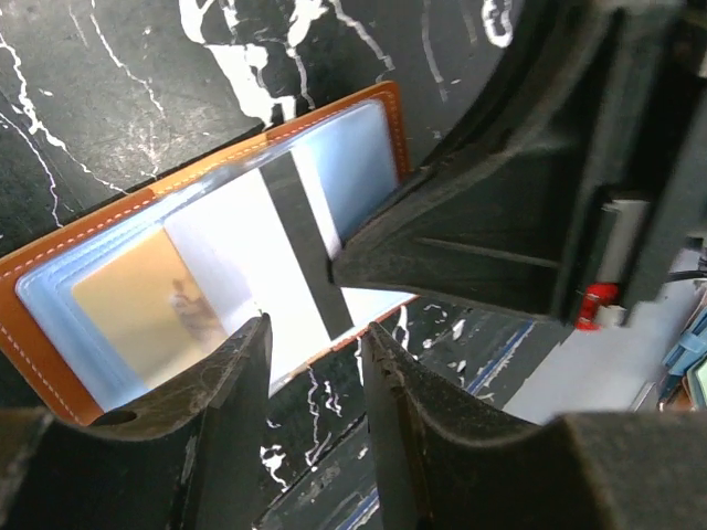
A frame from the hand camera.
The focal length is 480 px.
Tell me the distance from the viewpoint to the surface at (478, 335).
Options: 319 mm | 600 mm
319 mm
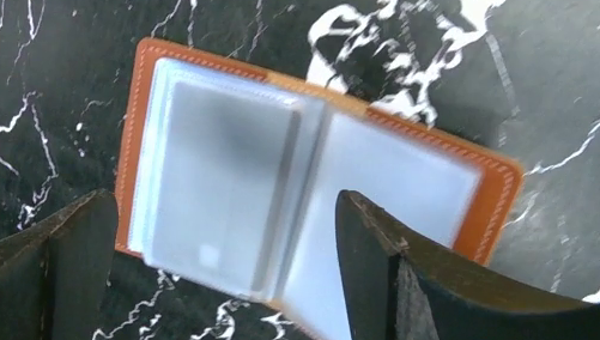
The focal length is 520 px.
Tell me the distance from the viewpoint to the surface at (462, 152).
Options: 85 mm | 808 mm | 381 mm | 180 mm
180 mm
